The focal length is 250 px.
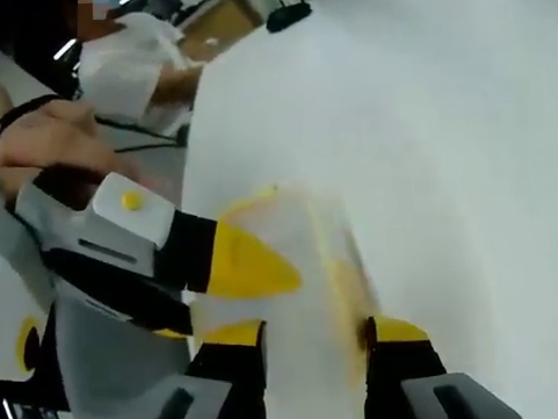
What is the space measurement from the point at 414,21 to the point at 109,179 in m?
0.390

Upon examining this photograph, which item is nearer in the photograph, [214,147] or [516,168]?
[516,168]

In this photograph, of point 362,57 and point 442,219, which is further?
point 362,57

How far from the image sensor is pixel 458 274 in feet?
0.448

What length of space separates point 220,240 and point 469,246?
166 millimetres

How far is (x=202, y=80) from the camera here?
19.19 inches

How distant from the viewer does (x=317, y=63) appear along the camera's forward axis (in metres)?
0.295

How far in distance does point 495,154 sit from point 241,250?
206mm

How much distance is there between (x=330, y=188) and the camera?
0.219 metres

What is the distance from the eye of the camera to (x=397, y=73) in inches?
8.66

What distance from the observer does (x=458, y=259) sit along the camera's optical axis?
0.459 ft

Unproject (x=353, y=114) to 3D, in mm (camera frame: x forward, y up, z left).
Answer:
(233, 99, -75)

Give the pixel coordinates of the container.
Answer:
(310, 301)

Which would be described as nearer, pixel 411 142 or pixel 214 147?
pixel 411 142

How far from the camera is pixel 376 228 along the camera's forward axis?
184 millimetres

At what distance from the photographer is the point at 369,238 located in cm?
18.5

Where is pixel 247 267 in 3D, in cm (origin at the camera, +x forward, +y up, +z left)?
(9.3, -2.2, 1.2)

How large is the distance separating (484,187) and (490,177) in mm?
11
